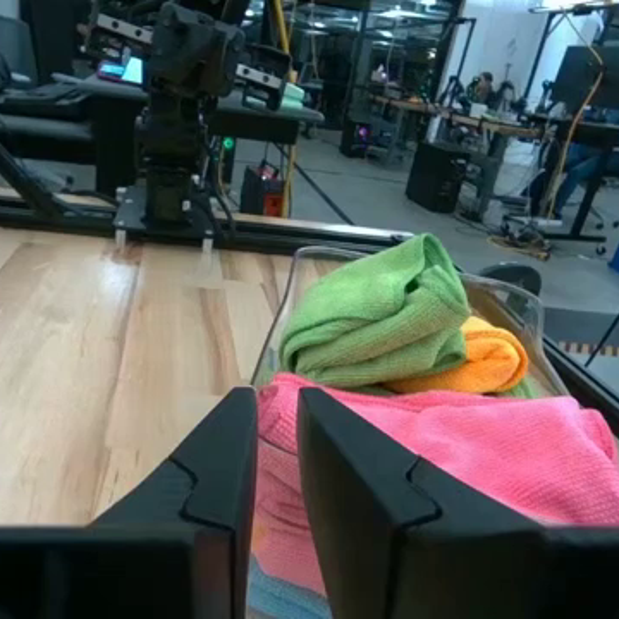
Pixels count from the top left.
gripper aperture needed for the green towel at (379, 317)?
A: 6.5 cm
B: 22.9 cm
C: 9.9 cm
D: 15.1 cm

C

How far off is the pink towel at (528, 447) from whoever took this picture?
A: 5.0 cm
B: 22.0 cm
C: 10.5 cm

B

